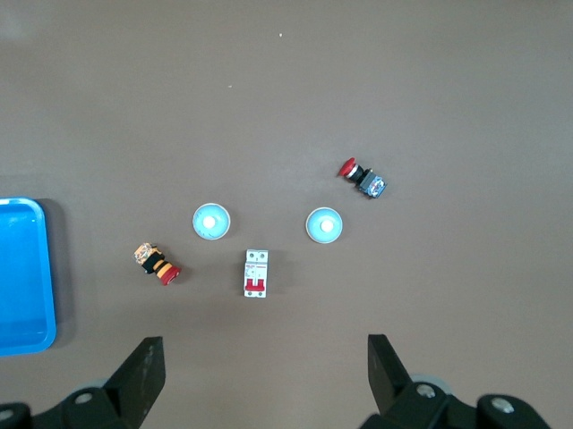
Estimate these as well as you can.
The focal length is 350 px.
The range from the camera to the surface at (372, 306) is 630 millimetres.
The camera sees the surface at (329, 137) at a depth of 618 millimetres.
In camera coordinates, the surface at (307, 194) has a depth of 619 millimetres.
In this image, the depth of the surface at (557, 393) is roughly 649 millimetres.
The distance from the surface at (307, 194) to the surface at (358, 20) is 325 millimetres.
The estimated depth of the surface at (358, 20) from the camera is 613 millimetres.
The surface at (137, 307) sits 612 millimetres from the camera.
